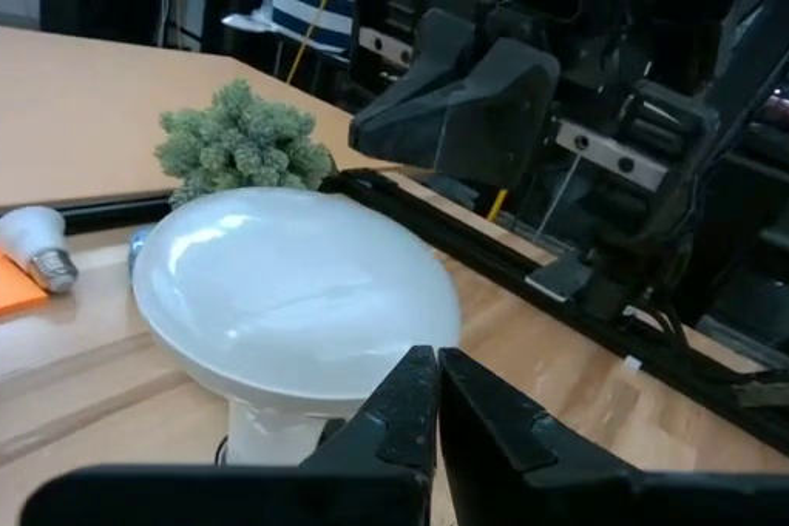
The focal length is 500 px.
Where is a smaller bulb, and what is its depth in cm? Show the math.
Location: (27, 230)
Edge pixels: (6, 214), (77, 273)
Size in pixels = sqrt((77 - 6)**2 + (273 - 214)**2) = 92 px
Physical size ~ 6.2 cm
Depth = focal length * physical size / size in pixels = 500 * 6.2 / 92 = 33.7 cm
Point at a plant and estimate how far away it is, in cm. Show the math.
Location: (237, 145)
Edge pixels: (156, 150), (312, 129)
Size in pixels = sqrt((312 - 156)**2 + (150 - 129)**2) = 157 px
Physical size ~ 13.2 cm
Depth = focal length * physical size / size in pixels = 500 * 13.2 / 157 = 42.0 cm
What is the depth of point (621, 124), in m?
0.196
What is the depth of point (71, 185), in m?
0.497
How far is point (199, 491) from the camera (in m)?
0.034
